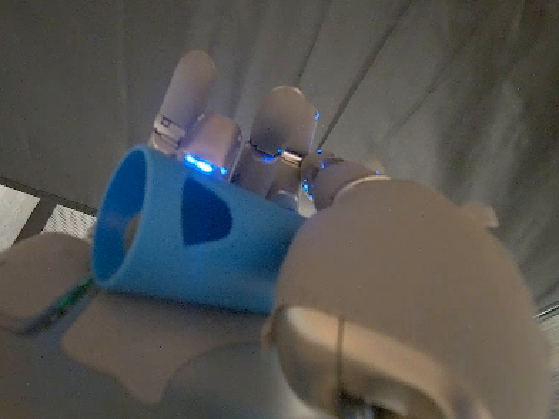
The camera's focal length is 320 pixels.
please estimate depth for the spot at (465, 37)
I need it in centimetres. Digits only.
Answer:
48.2
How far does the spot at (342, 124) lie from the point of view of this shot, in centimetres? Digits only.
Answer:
58.1
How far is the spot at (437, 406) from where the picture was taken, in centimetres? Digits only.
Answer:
5.3
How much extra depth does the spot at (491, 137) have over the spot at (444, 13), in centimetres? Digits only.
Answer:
12.9
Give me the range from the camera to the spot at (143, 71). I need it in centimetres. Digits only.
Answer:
51.9
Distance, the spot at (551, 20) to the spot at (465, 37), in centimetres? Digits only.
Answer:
9.6
